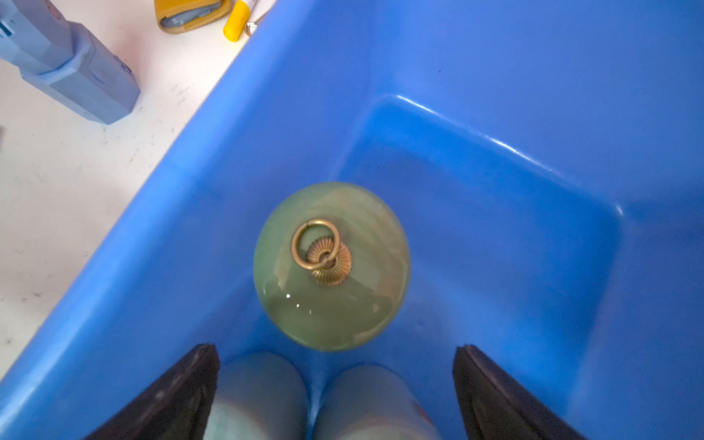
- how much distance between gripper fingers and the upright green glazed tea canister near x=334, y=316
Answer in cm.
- About 2.3 cm.
